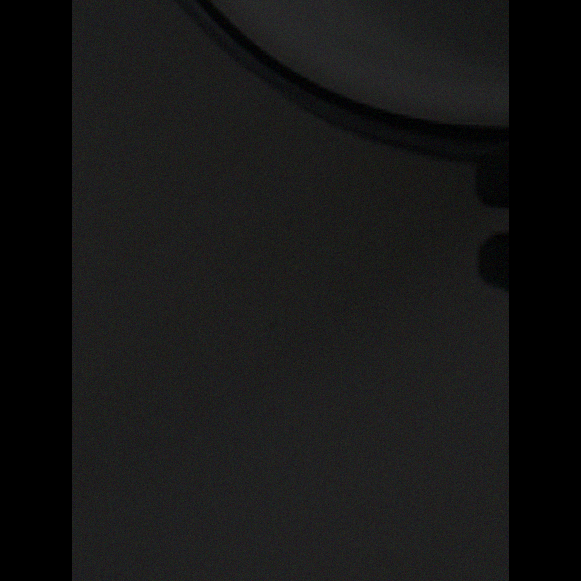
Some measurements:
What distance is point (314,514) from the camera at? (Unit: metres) around 0.232 meters
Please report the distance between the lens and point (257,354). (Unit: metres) around 0.234 meters
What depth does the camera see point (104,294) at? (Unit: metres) around 0.246 meters
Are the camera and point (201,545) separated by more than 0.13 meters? yep
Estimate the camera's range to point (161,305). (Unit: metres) around 0.241 meters
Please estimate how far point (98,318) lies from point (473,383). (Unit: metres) around 0.096 meters
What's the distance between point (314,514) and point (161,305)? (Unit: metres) around 0.062 meters
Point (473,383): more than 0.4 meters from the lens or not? nope
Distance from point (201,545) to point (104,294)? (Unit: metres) around 0.066 meters
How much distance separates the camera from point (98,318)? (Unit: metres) around 0.247 meters
